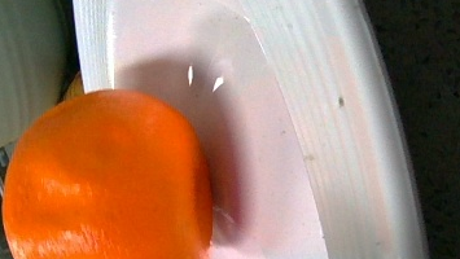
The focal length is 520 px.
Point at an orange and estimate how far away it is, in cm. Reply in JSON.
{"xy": [109, 185], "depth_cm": 13.9}
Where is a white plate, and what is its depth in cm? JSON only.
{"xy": [255, 14], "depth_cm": 7.3}
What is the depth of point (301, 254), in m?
0.152
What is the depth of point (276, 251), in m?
0.164
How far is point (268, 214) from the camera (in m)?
0.161
